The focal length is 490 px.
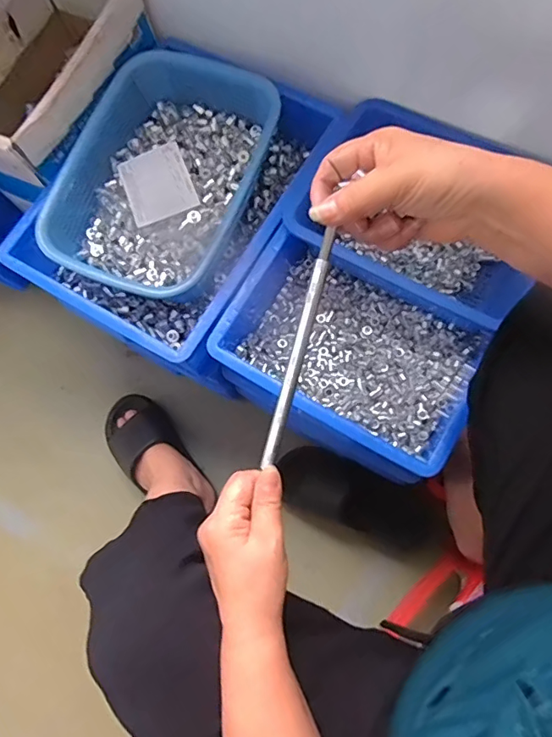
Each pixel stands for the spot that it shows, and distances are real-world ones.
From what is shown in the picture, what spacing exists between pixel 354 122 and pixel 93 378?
623 mm

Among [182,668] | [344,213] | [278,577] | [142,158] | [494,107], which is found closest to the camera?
[344,213]

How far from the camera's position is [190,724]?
1.297ft

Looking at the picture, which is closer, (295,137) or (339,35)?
(339,35)

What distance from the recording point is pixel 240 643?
35.4cm

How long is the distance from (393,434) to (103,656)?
0.38m

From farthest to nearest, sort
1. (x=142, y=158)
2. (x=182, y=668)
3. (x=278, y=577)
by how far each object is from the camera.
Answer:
1. (x=142, y=158)
2. (x=182, y=668)
3. (x=278, y=577)

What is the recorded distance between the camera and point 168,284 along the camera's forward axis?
65.3 cm

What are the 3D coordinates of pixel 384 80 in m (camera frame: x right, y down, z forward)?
(0.139, -0.368, 0.632)

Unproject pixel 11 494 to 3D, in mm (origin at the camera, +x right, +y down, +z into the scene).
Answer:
(-468, 223, 874)

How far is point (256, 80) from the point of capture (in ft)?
2.18

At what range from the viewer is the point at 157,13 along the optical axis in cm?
69.6

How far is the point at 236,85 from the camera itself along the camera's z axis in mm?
681

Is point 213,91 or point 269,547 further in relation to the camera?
point 213,91

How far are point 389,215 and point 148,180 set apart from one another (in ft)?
1.48

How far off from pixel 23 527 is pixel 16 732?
0.31 m

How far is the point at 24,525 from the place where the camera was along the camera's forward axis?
0.86 m

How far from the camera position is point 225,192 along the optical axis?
68.0 centimetres

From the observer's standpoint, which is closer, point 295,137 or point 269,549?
point 269,549

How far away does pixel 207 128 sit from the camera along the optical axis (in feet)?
2.37

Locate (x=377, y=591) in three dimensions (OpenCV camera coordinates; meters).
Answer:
(0.178, 0.393, 0.869)

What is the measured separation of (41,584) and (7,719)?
0.20 metres

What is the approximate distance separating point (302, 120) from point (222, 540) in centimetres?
58.8
